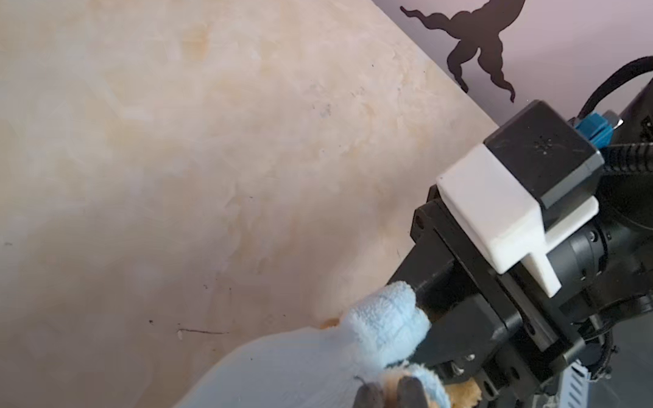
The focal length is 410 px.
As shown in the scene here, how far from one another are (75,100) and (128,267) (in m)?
0.144

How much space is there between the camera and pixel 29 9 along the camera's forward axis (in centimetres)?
38.6

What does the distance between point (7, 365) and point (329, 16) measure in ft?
1.612

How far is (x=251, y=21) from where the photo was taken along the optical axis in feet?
1.643

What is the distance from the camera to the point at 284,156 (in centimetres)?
42.4

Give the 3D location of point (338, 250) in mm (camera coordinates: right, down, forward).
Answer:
(14, 40, 399)

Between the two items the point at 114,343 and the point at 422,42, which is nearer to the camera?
the point at 114,343

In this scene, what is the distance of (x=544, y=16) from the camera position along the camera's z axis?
1.902ft

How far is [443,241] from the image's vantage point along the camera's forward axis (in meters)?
0.195

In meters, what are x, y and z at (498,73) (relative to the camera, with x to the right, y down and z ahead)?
(0.302, -0.215, 0.667)

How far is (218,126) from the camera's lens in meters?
0.409

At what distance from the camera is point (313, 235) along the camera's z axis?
1.298 ft

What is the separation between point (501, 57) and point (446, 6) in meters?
0.125

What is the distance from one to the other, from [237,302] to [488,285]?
0.216 metres

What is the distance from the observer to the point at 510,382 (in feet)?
0.650

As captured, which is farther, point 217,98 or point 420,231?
point 217,98

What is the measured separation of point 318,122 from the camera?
1.538 ft

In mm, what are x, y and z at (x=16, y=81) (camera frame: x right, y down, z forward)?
(-239, -91, 352)

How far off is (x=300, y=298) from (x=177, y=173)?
0.477ft

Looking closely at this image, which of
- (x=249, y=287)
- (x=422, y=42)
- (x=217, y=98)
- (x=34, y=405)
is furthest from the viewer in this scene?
(x=422, y=42)

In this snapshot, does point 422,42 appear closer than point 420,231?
No

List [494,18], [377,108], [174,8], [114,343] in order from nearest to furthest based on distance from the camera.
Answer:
1. [114,343]
2. [174,8]
3. [377,108]
4. [494,18]

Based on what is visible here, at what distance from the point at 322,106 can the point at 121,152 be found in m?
0.215
